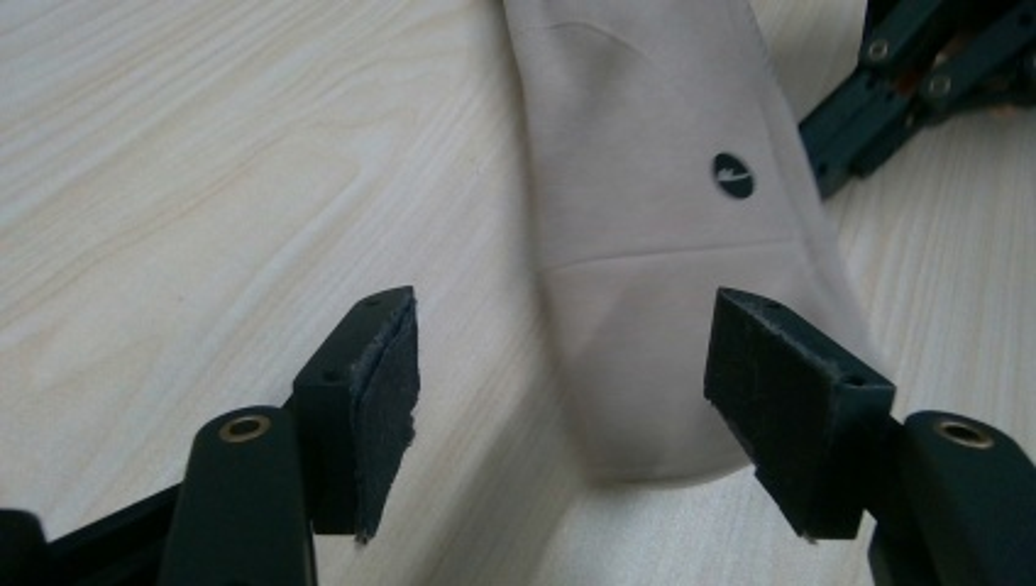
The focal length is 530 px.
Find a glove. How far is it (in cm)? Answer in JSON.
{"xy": [660, 184], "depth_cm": 16.3}
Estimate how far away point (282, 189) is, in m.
0.16
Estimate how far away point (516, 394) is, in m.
0.14
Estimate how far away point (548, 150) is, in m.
0.17
